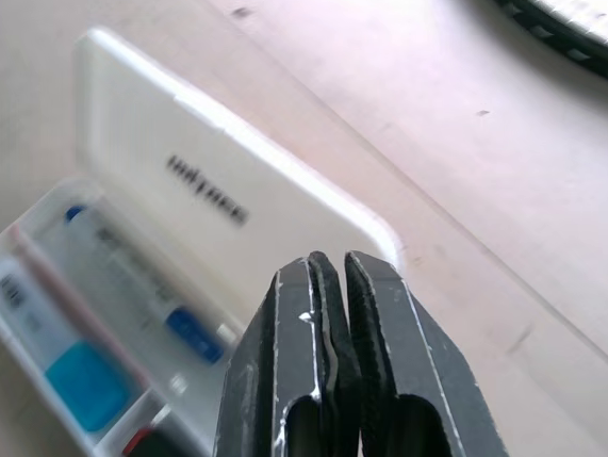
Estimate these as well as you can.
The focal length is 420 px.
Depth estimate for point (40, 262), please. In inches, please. 9.5
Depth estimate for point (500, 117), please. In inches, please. 10.7
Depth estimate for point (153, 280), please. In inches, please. 9.1
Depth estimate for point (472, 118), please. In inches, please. 10.8
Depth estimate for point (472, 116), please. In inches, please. 10.8
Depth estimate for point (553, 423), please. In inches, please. 7.8
